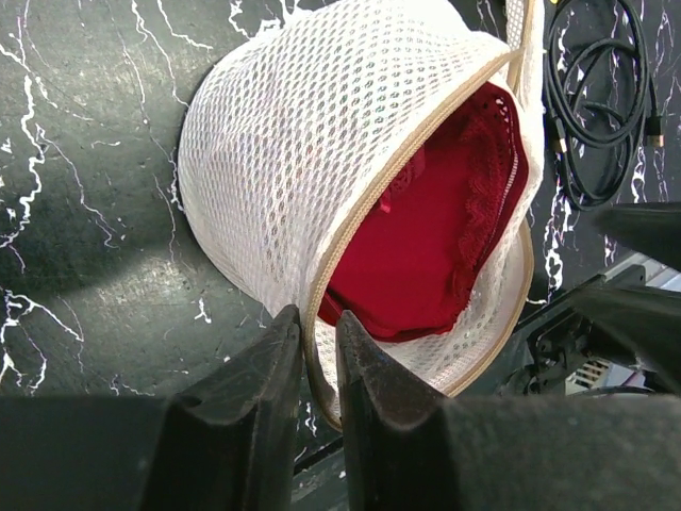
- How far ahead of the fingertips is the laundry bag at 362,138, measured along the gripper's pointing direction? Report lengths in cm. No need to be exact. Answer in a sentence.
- In the pointing direction, the distance still to close between the jaws and the laundry bag at 362,138 is 4 cm.
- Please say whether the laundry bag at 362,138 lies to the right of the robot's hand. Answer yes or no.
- Yes.
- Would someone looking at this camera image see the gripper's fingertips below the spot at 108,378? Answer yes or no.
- No.
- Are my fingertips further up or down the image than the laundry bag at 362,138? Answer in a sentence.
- The fingertips are further down in the image.
